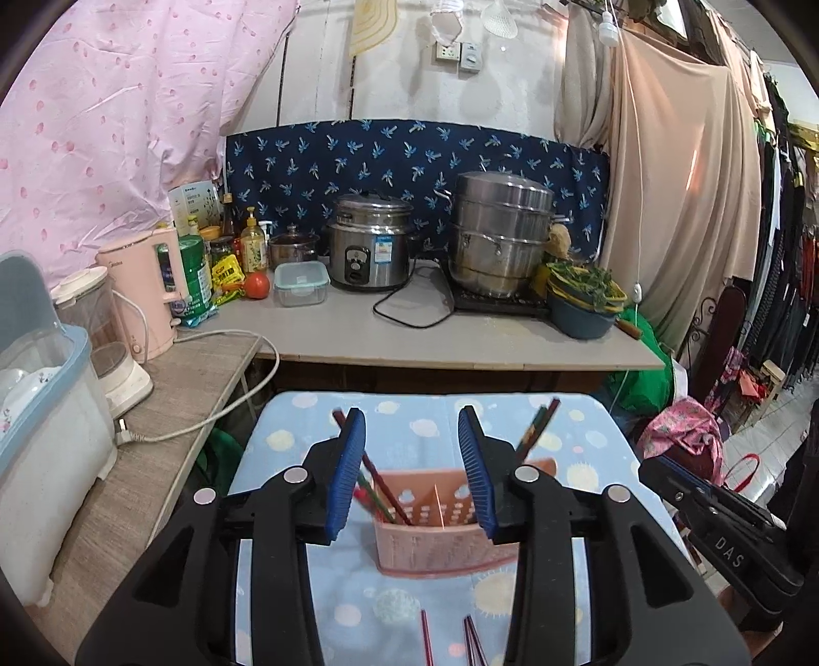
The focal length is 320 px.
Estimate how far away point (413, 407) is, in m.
0.56
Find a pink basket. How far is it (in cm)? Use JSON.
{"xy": [439, 544], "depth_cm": 24.1}
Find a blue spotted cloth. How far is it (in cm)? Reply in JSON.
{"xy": [291, 172], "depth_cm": 96.1}
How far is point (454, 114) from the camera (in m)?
0.97
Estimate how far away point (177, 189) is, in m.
0.71
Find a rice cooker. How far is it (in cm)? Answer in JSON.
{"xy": [371, 232], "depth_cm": 80.3}
